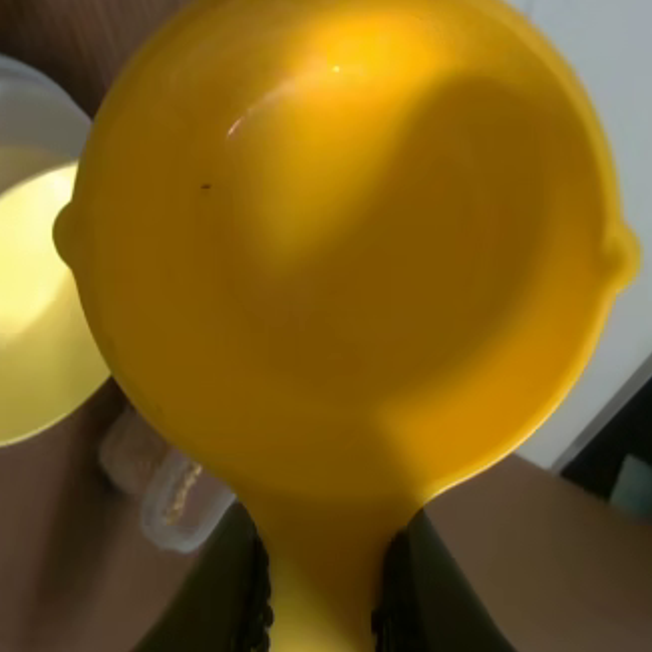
Can you tell whether the scoop at pixel x=348, y=229 is broader than 9 cm? Reply YES or NO. NO
Find the depth of the scoop at pixel x=348, y=229. Roughly 9.6 cm
